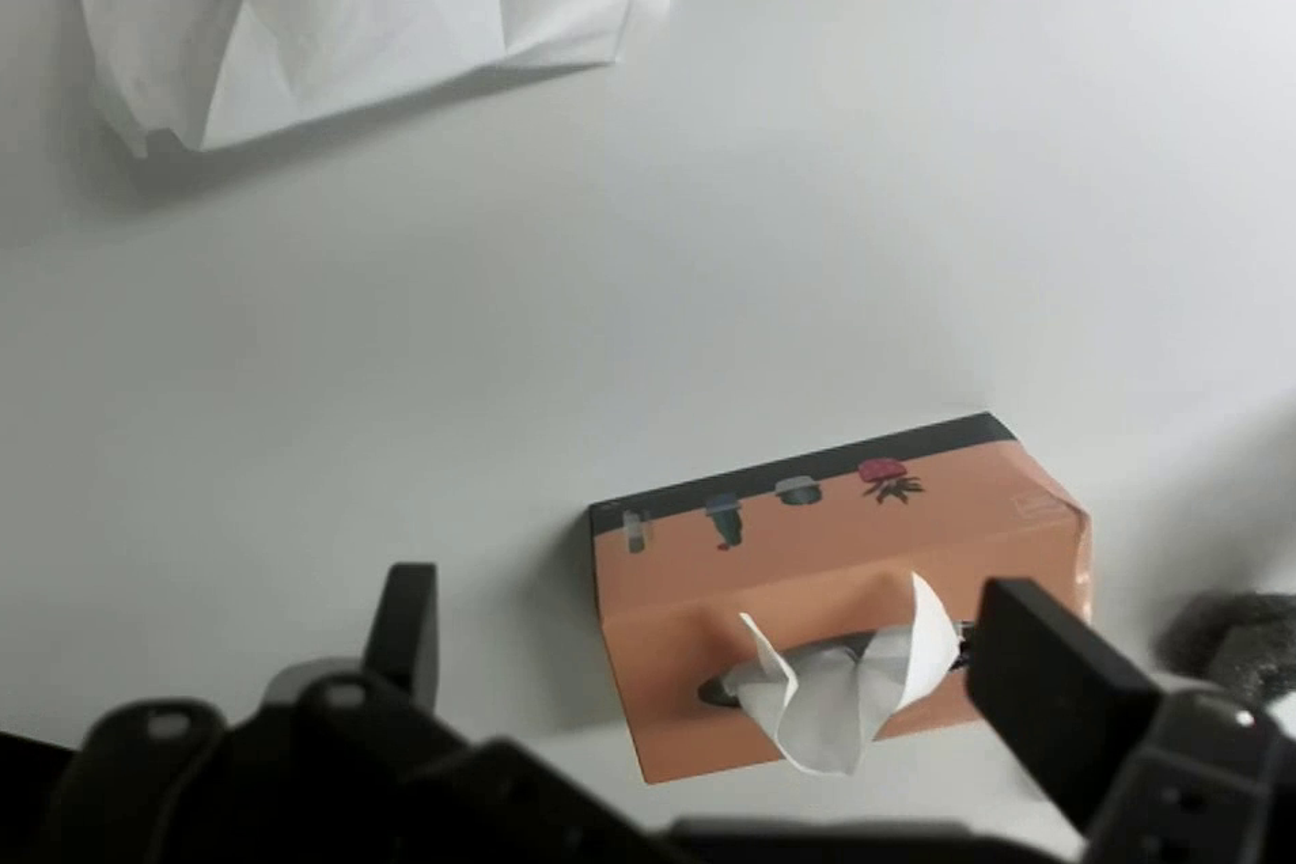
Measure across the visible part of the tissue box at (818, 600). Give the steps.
Real size ~ 23.4 cm
Endpoints: (606, 651), (1091, 535)
Apparent size = sqrt((1091 - 606)**2 + (651 - 535)**2) = 499 px
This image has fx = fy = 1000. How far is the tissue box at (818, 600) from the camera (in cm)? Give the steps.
Depth = focal length * real size / apparent size = 1000 * 23.4 / 499 = 46.9 cm
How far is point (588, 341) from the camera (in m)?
0.562
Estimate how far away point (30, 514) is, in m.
0.627
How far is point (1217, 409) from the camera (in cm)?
57.1
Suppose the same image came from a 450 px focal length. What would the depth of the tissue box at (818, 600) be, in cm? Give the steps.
Depth = focal length * real size / apparent size = 450 * 23.4 / 499 = 21.1 cm
